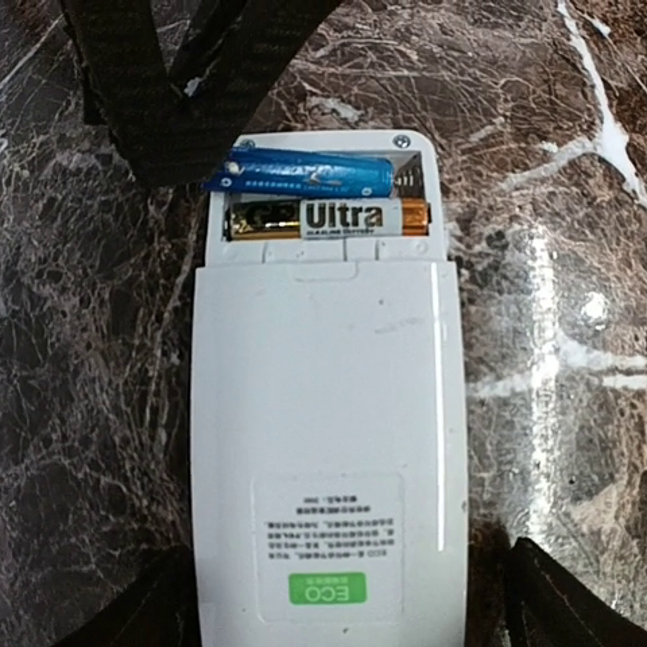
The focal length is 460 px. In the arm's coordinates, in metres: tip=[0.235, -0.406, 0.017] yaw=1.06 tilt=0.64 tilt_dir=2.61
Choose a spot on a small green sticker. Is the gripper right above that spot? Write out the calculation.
Small green sticker: pixel (316, 587)
Spot straight below the gripper: (352, 570)
Offset right in the image: about -0.006 m
Offset up in the image: about 0.001 m
Image right, in the arm's axes = (cos(yaw), sin(yaw)) = (cos(1.06), sin(1.06)) = (0.489, 0.872)
Image up, in the arm's axes = (-sin(yaw), cos(yaw)) = (-0.872, 0.489)
Move = offset right * image right + offset up * image up = -0.006 * (0.489, 0.872) + 0.001 * (-0.872, 0.489) = (-0.004, -0.005) m
Goal = tip + move = (0.235, -0.406) + (-0.004, -0.005) = (0.231, -0.411) m
Length of the move = sqrt((-0.004)^2 + (-0.005)^2) = 0.006 m
Lined up (within 0.02 m)? 0.006 < 0.02, so yes
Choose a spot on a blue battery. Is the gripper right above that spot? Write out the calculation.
Blue battery: pixel (276, 171)
Spot straight below the gripper: (352, 570)
Offset right in the image: about -0.014 m
Offset up in the image: about 0.086 m
Image right, in the arm's axes = (cos(yaw), sin(yaw)) = (cos(1.06), sin(1.06)) = (0.489, 0.872)
Image up, in the arm's axes = (-sin(yaw), cos(yaw)) = (-0.872, 0.489)
Move = offset right * image right + offset up * image up = -0.014 * (0.489, 0.872) + 0.086 * (-0.872, 0.489) = (-0.082, 0.030) m
Goal = tip + move = (0.235, -0.406) + (-0.082, 0.030) = (0.153, -0.376) m
Length of the move = sqrt((-0.082)^2 + 0.030^2) = 0.087 m
Lined up (within 0.02 m)? 0.087 >= 0.02, so no
